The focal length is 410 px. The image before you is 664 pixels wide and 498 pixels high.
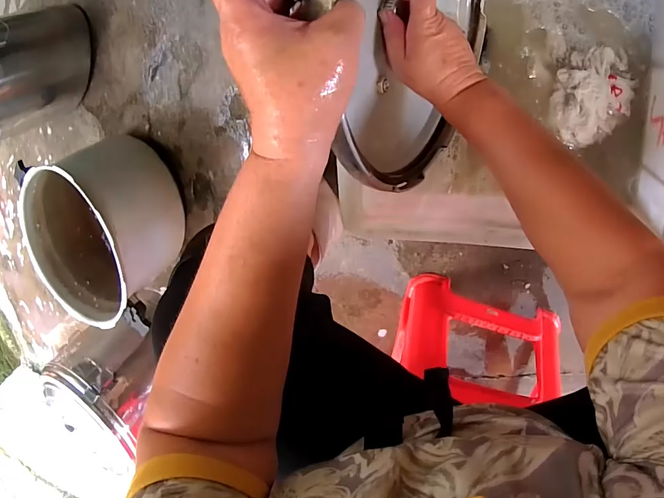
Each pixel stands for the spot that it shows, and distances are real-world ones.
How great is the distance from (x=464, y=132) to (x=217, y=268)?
0.785 feet

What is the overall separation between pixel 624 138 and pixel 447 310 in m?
0.399

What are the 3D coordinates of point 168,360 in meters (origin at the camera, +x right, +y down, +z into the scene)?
(-0.111, 0.070, 0.252)

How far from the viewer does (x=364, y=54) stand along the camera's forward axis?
1.118ft

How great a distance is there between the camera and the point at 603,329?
0.229m

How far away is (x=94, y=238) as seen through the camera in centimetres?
86.3

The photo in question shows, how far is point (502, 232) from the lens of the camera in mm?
470

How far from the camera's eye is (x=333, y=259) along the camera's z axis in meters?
0.781

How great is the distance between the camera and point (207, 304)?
23.8cm

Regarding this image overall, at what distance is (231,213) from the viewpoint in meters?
0.231

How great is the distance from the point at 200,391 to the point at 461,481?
16.5cm

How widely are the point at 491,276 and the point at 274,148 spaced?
57.6 centimetres

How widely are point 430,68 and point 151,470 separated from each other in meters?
0.372

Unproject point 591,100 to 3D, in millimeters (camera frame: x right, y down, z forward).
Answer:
(326, -206, 433)

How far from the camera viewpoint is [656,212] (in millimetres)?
427

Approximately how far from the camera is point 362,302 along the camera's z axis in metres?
0.806

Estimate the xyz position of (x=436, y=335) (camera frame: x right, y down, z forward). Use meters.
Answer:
(0.162, 0.136, 0.618)
